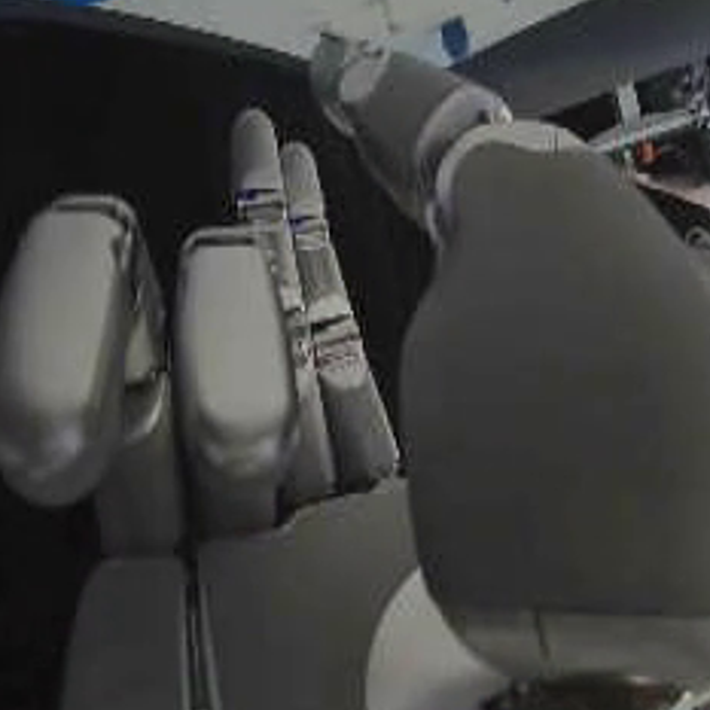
est. distance the surface at column 528, row 4 to the surface at column 135, row 4 (centimeters): 26.8
the surface at column 135, row 4 distance from lens (centimeters): 15.2
the surface at column 327, row 1 → the surface at column 175, row 1 length (centimeters): 8.7
farther one between the surface at column 528, row 4 and the surface at column 175, row 1: surface at column 528, row 4
estimated depth of the surface at column 327, row 1 (centimeters): 19.9
